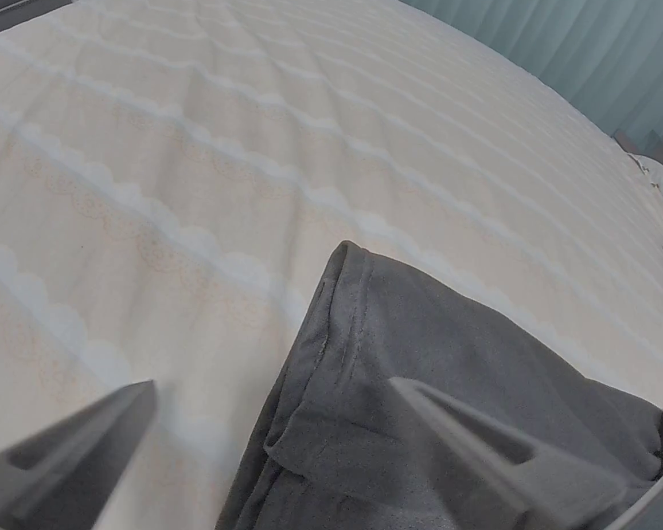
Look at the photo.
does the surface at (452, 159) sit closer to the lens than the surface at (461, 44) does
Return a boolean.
true
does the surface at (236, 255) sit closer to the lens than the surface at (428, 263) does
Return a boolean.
true
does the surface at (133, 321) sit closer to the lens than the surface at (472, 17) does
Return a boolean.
true
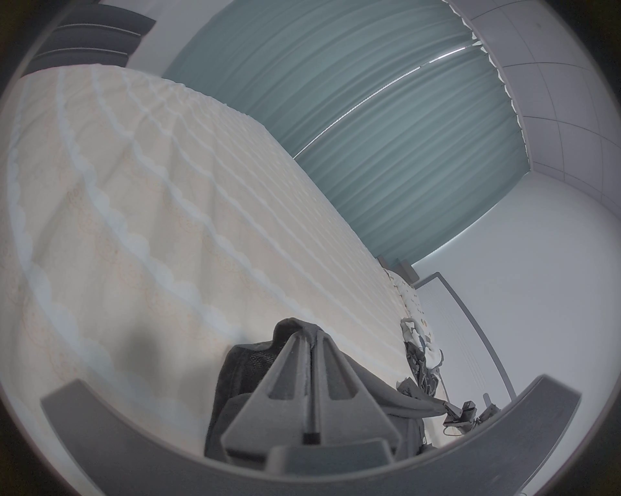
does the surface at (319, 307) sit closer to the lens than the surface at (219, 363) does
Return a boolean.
false
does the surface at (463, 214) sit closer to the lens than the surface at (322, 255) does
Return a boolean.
false
